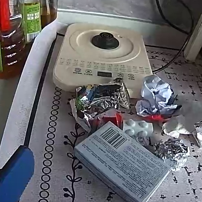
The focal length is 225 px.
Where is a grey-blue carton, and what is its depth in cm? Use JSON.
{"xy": [122, 163], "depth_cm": 24.9}
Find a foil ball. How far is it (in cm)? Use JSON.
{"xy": [172, 152], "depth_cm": 25.9}
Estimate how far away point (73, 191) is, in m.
0.232
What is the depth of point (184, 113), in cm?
33.5
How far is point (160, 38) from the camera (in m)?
0.543
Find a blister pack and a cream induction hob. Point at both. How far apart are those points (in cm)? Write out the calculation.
Blister pack: at (139, 127), depth ≈ 29.5 cm
Cream induction hob: at (102, 56), depth ≈ 41.0 cm
Difference in the image plane ≈ 12.4 cm
Depth difference = 41.0 - 29.5 = 11.5 cm
Distance = √(difference in the image plane² + depth difference²) = √(12.4² + 11.5²) = 16.9 cm
